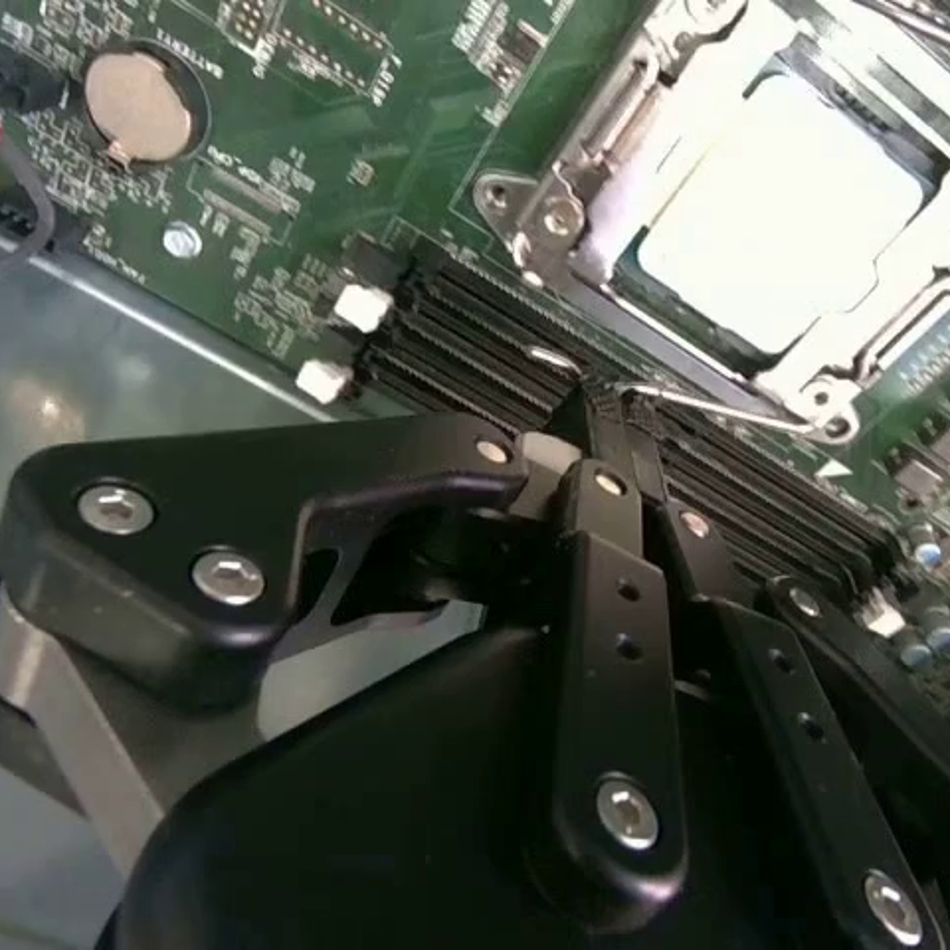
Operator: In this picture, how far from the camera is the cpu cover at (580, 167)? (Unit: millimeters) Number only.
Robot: 149
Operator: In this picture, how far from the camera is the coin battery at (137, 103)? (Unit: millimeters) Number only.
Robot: 147
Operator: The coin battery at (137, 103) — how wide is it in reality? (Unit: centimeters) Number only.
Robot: 2.3
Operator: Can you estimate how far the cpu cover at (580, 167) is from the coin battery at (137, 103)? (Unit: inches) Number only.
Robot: 3.3
